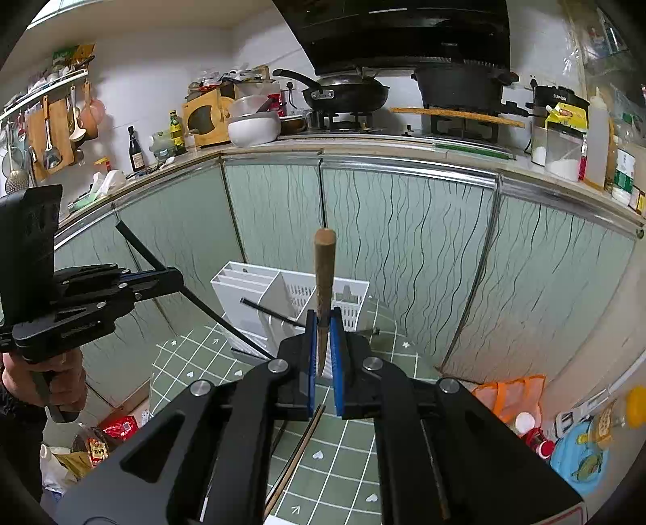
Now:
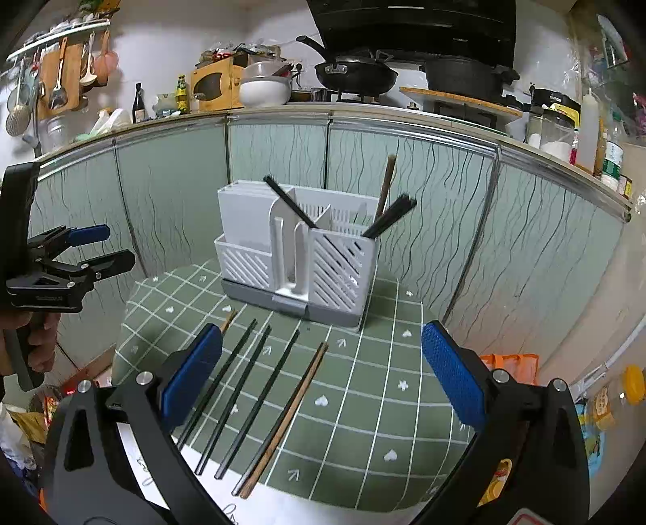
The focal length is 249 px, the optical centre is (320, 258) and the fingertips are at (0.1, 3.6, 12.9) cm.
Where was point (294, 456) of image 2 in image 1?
[296, 497]
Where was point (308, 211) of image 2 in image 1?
[297, 291]
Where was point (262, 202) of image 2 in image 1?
[251, 297]
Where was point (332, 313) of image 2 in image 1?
[328, 380]
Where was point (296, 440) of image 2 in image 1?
[298, 485]
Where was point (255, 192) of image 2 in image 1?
[245, 285]
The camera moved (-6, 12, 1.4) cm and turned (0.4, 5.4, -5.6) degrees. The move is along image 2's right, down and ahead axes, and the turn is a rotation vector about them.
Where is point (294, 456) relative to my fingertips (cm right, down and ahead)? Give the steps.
Same point in image 1: (296, 497)
Lens distortion: too large to triangulate
Depth ≈ 20.5 cm
Right of the camera ≈ -2.8 cm
Down from the camera ≈ 21.5 cm
Offset = (right, down, depth) − fingertips = (-2.8, 21.5, 20.5) − (0.1, 3.6, 12.9) = (-2.9, 17.9, 7.6) cm
Between the fingers? no
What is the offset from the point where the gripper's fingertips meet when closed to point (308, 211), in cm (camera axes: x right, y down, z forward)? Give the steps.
Same point in image 1: (297, 291)
Lens distortion: small
Without the rotation = (297, 291) rotated by (-0.4, -5.4, 5.6) degrees = (270, 290)
Disparity in y = 290 − 211 = 79 px
Pixels from centre = 290 − 258 = 32 px
Depth = (focal length × move down − pixels from centre × move ahead) / disparity = (249 × 12 − 32 × 1.4) / 79 = (2988 − 44.8) / 79 = 2943.2 / 79 = 37.3 cm
Right of the camera = (x − centre x) × depth / focal length = (308 − 320) × 37.3 / 249 = -1.8 cm
Down from the camera = (y − centre y) × depth / focal length = (211 − 258) × 37.3 / 249 = -7.0 cm
Offset = (right, down, depth) − fingertips = (-1.8, -7.0, 37.3) − (0.1, 3.6, 12.9) = (-1.9, -10.6, 24.4) cm
Between the fingers? no
